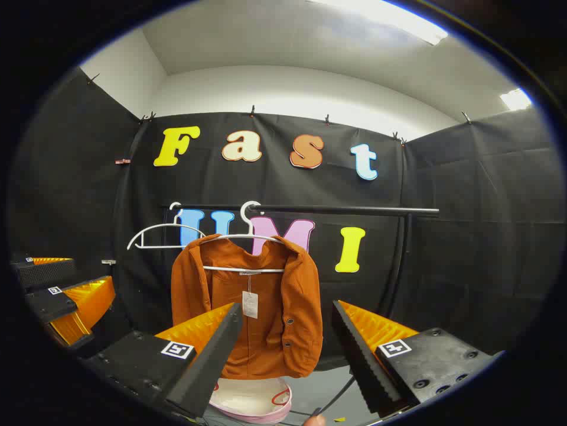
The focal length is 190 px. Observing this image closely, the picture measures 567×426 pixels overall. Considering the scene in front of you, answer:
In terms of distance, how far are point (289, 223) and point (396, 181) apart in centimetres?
84.2

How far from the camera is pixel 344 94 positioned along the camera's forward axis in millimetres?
1335

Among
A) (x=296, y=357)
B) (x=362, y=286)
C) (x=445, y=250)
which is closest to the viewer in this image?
(x=296, y=357)

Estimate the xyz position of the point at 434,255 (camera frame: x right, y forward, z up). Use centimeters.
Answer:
(86.0, 79.4, -27.0)

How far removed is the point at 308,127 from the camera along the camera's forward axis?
1112 millimetres

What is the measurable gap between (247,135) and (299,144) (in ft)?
1.05

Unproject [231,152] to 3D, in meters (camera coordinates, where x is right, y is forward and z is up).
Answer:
(-0.294, 1.002, 0.388)

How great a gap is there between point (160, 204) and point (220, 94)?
98.9 cm

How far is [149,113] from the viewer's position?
0.92 meters

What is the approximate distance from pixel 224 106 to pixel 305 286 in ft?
4.37

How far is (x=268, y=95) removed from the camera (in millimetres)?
1183

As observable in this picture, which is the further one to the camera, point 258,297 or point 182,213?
point 182,213

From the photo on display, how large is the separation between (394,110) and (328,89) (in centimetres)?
74.6

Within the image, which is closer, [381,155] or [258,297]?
[258,297]

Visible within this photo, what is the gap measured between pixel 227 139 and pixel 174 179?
1.324 ft

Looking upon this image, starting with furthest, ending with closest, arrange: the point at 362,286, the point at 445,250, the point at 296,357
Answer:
the point at 362,286
the point at 445,250
the point at 296,357

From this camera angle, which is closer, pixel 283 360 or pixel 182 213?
pixel 283 360

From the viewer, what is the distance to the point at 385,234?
105.5 cm

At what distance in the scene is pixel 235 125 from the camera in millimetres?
1028

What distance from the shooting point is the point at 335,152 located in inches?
43.64

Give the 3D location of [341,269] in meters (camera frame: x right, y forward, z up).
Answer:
(0.324, 0.988, -0.359)

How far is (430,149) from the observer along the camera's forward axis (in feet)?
3.10

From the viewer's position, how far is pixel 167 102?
38.51 inches
